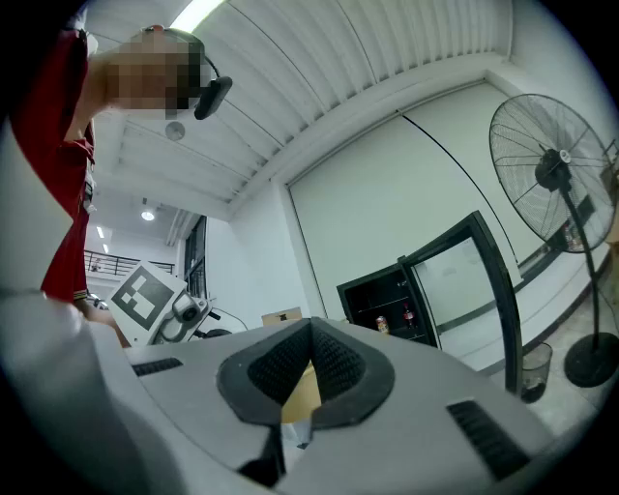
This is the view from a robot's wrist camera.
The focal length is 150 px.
[request] If I'm looking through this camera, how far away is the spot at pixel (191,201) in metres? A rough figure will do.
[reply] 1.9 m.
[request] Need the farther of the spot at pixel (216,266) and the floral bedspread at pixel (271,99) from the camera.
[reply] I don't see any floral bedspread in this image.
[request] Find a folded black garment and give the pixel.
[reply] I can't find the folded black garment in this picture.
[request] open mini fridge visible? Answer yes or no.
[reply] Yes.
